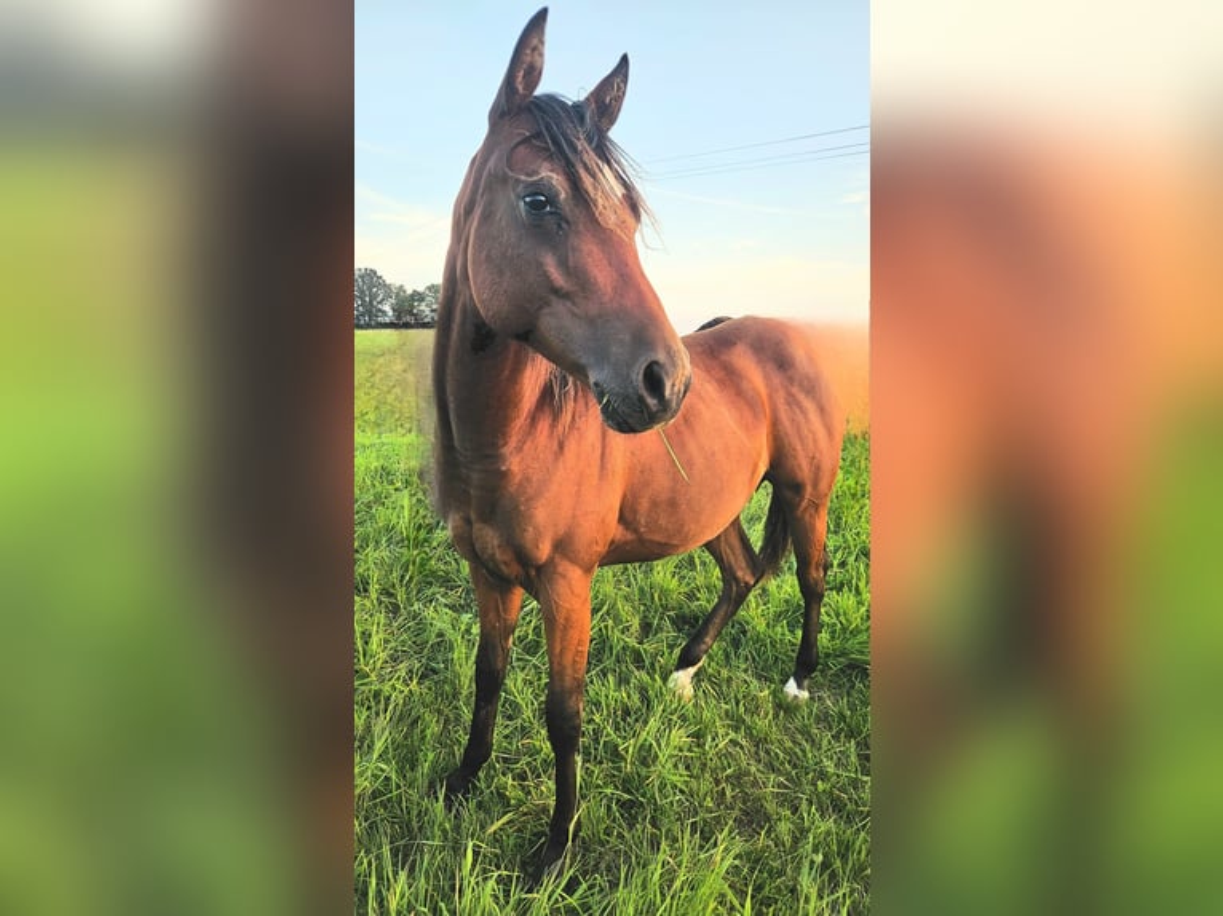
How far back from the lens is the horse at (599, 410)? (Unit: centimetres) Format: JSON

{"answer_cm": 175.2}

